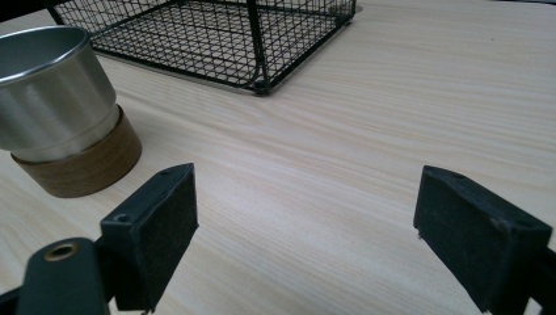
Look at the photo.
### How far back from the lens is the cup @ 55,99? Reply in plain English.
Close to 14.7 cm.

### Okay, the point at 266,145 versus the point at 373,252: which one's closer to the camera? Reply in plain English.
The point at 373,252 is the nearer one.

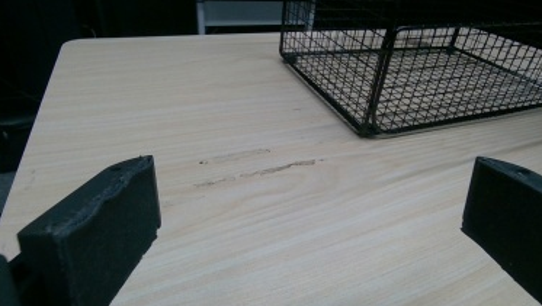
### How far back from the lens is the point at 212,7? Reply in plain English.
Close to 191.4 cm.

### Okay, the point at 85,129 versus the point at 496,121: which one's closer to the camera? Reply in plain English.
The point at 85,129 is the nearer one.

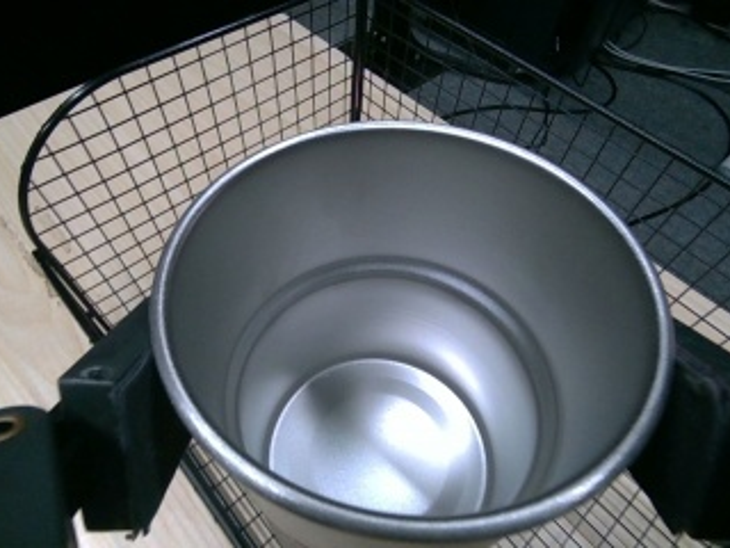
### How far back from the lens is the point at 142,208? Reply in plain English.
Close to 36.9 cm.

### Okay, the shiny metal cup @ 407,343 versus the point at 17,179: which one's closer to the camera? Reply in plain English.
The shiny metal cup @ 407,343 is the nearer one.

